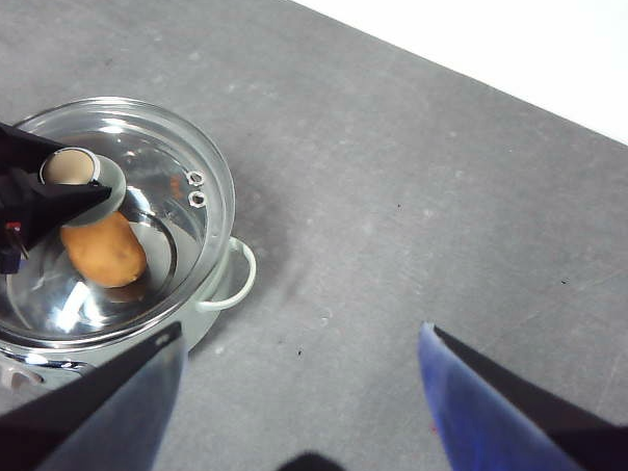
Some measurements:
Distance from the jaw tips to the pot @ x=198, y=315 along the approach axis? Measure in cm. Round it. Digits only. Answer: 25
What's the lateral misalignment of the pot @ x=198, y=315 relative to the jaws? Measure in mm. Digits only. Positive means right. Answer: -93
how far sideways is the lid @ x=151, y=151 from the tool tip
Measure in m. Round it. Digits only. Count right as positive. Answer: -0.15
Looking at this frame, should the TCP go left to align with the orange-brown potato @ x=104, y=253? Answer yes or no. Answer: Yes
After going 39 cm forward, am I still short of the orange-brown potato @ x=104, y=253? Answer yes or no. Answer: No
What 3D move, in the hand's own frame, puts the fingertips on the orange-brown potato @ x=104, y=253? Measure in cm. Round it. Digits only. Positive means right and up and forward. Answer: (-18, -9, 28)
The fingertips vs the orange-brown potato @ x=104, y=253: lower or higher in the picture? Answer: Lower
